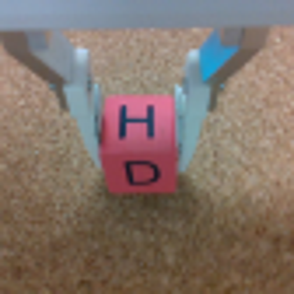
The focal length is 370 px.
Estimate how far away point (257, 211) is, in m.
0.194
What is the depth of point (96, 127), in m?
0.171
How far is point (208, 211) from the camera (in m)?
0.195
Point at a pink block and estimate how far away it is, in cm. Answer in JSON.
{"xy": [138, 152], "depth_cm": 17.1}
